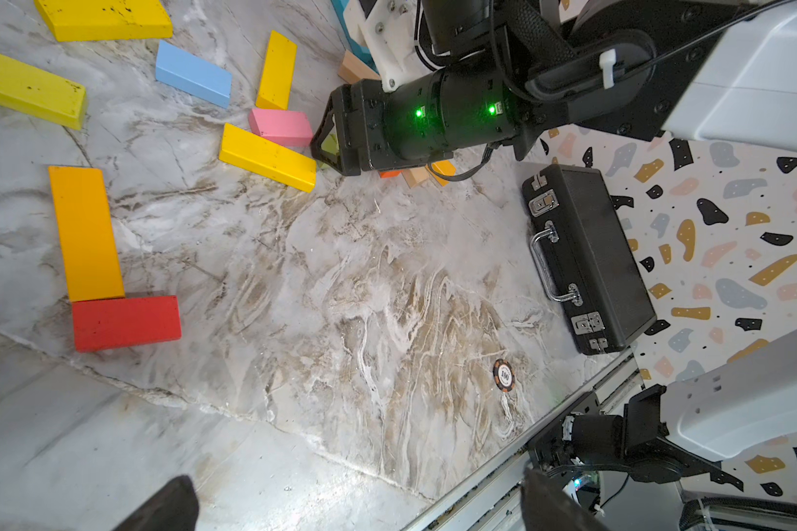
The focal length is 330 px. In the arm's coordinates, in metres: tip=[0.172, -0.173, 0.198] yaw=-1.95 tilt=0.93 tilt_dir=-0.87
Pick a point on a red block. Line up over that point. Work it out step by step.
Red block: at (125, 323)
Where the gripper would land: (222, 448)
Offset right in the picture ≈ -0.074 m
Offset up in the picture ≈ 0.078 m
Picture right, in the arm's axes = (cos(yaw), sin(yaw)) = (cos(-1.95), sin(-1.95)) = (-0.370, -0.929)
Picture up, in the arm's axes = (-sin(yaw), cos(yaw)) = (0.929, -0.370)
Move = offset right * picture right + offset up * picture up = -0.074 * (-0.370, -0.929) + 0.078 * (0.929, -0.370) = (0.100, 0.040) m
Target = tip + move = (0.172, -0.173) + (0.100, 0.040) = (0.272, -0.133) m
Distance to move = sqrt(0.100^2 + 0.040^2) = 0.108 m
Lined up before moving (within 0.02 m)? 0.108 >= 0.02, so no
